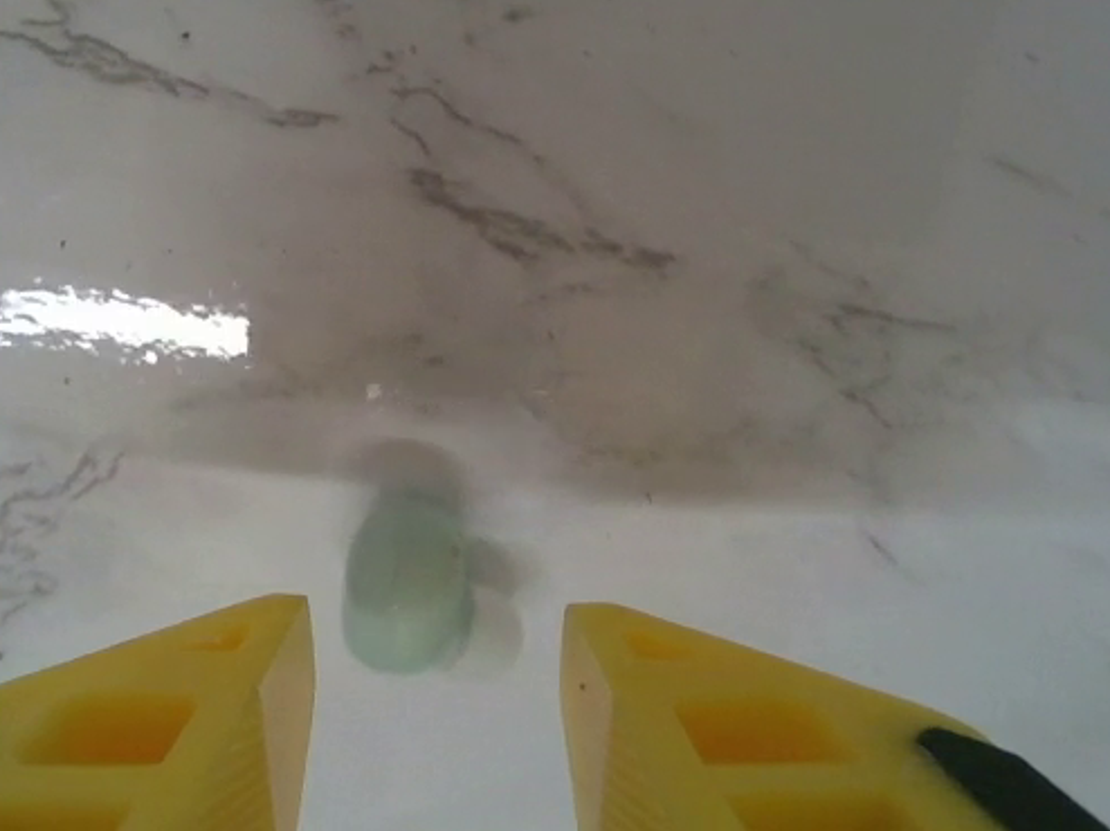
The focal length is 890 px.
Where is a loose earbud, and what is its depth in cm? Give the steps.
Pixel: (405, 585)
Opposite edges: (407, 490), (407, 674)
Size in pixels = 674 − 490 = 184 px
Physical size ≈ 2.1 cm
Distance = focal length × physical size ÷ size in pixels = 890 × 2.1 ÷ 184 = 10.2 cm
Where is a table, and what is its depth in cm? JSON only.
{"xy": [612, 93], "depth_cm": 8.9}
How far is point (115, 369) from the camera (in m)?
0.106
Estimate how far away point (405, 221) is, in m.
0.096
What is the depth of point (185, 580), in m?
0.119
